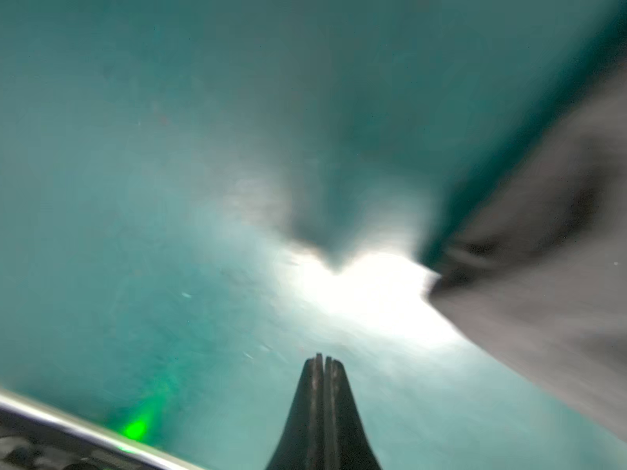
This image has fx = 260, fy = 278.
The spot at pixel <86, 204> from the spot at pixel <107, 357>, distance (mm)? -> Approximately 95mm
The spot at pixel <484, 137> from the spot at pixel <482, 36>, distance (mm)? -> Approximately 30mm
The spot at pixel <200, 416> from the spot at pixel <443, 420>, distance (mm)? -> Approximately 152mm
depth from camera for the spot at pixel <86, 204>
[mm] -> Approximately 127mm
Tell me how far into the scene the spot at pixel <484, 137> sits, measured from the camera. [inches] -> Approximately 3.6in
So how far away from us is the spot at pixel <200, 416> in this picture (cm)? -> Approximately 17.9cm
